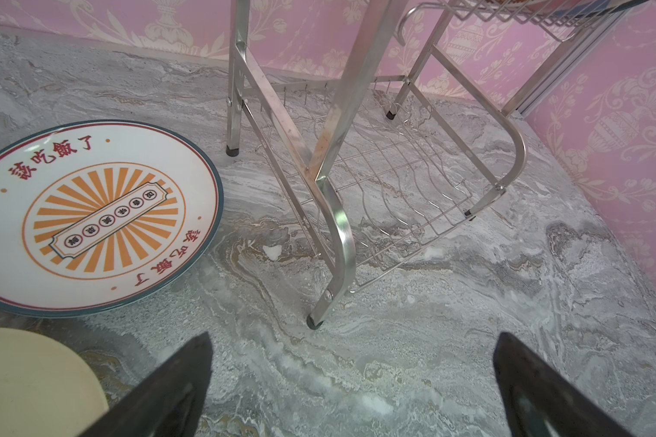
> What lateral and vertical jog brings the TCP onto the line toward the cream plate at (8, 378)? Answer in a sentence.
I'd say 244 mm to the left and 120 mm down.
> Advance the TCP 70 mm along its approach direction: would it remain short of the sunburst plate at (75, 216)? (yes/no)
Yes
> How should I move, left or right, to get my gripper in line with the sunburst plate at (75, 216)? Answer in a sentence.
The answer is left.
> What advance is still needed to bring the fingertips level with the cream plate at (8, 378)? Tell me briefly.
Still 63 mm.
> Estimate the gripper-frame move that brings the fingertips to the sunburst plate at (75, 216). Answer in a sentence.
In the gripper frame, the offset from the fingertips to the sunburst plate at (75, 216) is 262 mm to the left, 62 mm down and 170 mm forward.
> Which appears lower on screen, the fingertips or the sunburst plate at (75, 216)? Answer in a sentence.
The fingertips are lower in the photo.
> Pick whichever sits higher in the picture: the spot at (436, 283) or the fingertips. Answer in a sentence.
The spot at (436, 283) is higher in the picture.
